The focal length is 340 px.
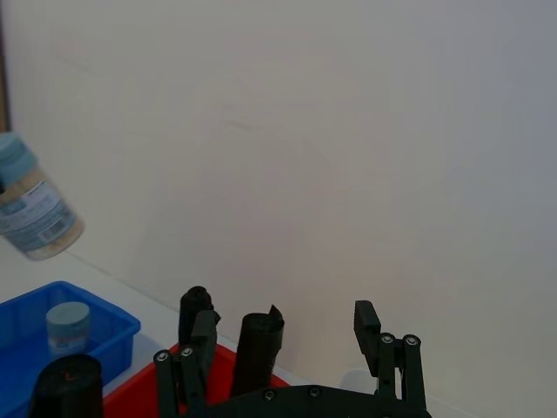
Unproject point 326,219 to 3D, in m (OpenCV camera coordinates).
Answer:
(0.066, 0.013, 0.452)

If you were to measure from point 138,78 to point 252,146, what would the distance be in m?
0.233

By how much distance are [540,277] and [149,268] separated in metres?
0.585

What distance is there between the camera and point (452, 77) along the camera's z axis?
348 mm

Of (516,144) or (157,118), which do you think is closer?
(516,144)

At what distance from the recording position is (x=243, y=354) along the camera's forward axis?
376 mm

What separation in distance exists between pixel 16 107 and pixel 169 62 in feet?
1.413

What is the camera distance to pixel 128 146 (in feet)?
1.938

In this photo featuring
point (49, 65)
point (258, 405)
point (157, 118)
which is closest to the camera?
point (258, 405)

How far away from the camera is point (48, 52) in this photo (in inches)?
24.62

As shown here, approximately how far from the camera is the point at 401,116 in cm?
38.1

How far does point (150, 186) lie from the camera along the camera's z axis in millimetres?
587

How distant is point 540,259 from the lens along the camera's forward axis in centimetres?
34.9

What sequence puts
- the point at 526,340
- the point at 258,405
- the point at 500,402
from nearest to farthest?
the point at 258,405, the point at 526,340, the point at 500,402

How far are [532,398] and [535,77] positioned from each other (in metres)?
0.346

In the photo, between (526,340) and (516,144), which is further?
(526,340)

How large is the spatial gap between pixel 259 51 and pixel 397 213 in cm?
27.0

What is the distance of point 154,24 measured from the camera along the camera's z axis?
1.663ft

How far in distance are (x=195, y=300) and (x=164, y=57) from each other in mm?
362

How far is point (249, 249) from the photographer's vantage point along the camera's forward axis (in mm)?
520

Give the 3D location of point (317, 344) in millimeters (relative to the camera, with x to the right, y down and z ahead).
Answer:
(60, 198, 502)

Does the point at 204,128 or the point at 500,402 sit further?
the point at 204,128

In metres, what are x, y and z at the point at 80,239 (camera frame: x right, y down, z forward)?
(-0.410, 0.062, 0.712)
